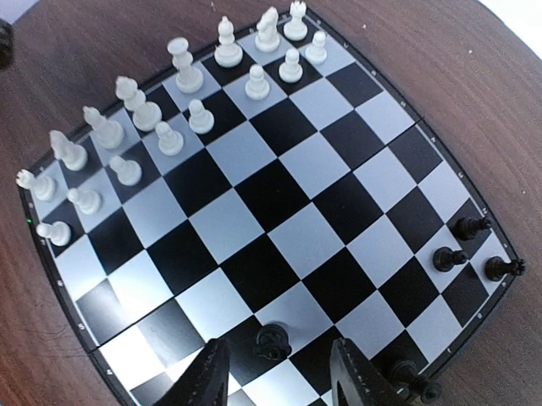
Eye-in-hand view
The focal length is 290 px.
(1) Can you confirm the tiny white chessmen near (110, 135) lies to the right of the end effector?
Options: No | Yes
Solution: No
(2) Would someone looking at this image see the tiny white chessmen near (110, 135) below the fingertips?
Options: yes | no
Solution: no
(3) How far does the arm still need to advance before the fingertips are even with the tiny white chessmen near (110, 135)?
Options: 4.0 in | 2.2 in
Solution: 4.0 in
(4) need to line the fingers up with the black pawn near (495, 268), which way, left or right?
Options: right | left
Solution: right
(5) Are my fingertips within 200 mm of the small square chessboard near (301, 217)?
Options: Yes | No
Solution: Yes
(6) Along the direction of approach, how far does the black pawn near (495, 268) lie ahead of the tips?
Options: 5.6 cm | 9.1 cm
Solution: 5.6 cm
